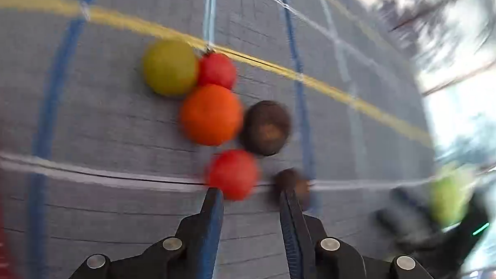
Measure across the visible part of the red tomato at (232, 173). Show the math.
True span ~ 3.1 cm
Edges: (212, 160), (253, 186)
Apparent span = sqrt((253 - 212)**2 + (186 - 160)**2) = 49 px
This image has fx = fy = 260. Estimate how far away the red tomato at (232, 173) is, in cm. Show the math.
Distance from the camera = focal length * true span / apparent span = 260 * 3.1 / 49 = 16.4 cm
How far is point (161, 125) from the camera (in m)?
0.16
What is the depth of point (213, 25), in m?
0.21
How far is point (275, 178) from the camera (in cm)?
19.7
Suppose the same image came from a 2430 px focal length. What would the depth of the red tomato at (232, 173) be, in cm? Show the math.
Distance from the camera = focal length * true span / apparent span = 2430 * 3.1 / 49 = 153.7 cm
